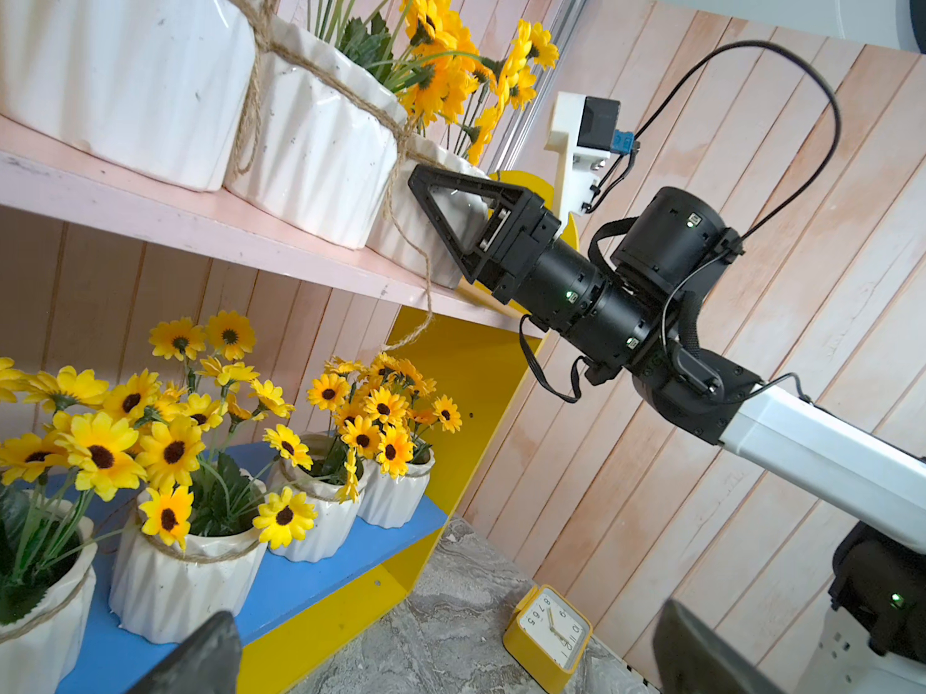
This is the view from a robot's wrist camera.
Would a gripper nudging the sunflower pot at (126, 76) straight to the image's vertical midline push it right or left?
=> Right
If the blue board at (117, 654) were pushed a little toward the right edge of the frame, would it get farther from the centre?
=> No
